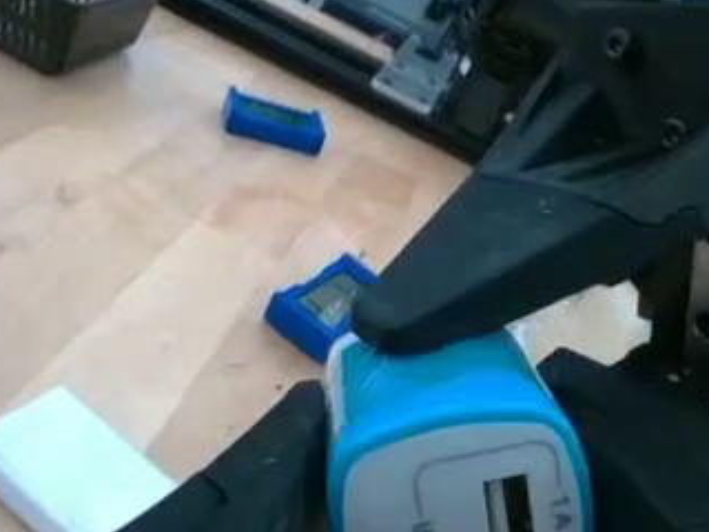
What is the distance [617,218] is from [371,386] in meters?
0.04

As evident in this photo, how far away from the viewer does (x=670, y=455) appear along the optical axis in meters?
0.08

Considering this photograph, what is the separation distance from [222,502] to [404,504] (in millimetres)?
20

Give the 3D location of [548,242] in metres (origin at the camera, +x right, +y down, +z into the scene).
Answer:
(0.025, -0.003, 0.092)

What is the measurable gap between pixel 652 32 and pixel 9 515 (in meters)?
0.20

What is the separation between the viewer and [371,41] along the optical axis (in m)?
0.65

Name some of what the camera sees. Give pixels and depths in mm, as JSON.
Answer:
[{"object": "blue-and-white charger block", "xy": [453, 479], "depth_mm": 75}]

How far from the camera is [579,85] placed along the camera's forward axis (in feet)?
0.41

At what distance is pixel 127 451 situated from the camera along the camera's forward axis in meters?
0.22

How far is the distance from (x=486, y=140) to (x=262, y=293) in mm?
276

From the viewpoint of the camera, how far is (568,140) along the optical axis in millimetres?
114

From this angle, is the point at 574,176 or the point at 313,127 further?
the point at 313,127

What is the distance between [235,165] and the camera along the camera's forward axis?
1.356 ft

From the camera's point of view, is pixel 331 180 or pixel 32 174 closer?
pixel 32 174

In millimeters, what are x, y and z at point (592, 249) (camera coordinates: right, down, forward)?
(31, -2, 94)

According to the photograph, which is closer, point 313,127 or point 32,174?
point 32,174

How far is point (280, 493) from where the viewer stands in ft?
0.23

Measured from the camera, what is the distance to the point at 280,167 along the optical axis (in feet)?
1.42
